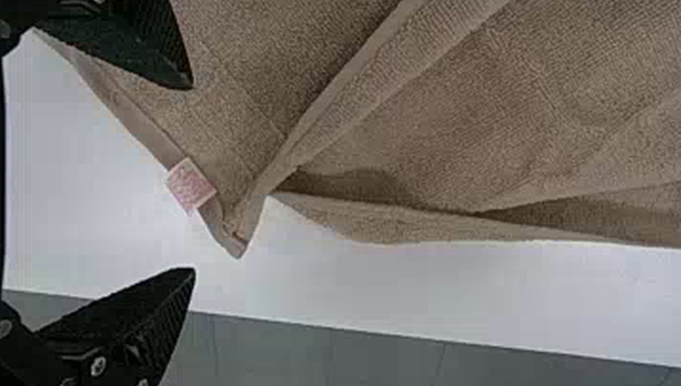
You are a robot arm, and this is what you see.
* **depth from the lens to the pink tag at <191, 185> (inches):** 10
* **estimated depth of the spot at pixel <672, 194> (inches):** 9
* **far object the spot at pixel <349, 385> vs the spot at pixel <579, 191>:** spot at pixel <349, 385>
